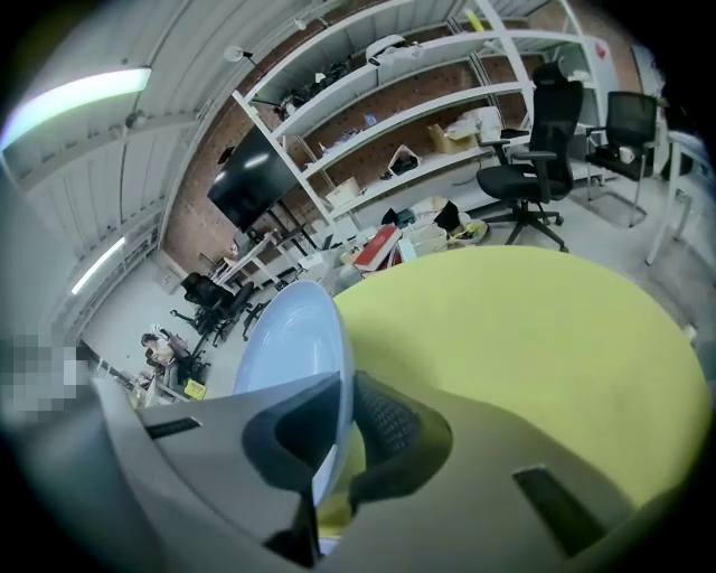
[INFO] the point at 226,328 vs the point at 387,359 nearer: The point at 387,359
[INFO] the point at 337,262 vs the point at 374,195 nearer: The point at 374,195
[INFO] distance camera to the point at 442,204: 4.1 feet
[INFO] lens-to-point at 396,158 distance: 3.7 feet
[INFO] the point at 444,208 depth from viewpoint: 4.0 feet
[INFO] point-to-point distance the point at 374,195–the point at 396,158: 1.2 feet
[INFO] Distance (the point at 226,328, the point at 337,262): 9.8 feet
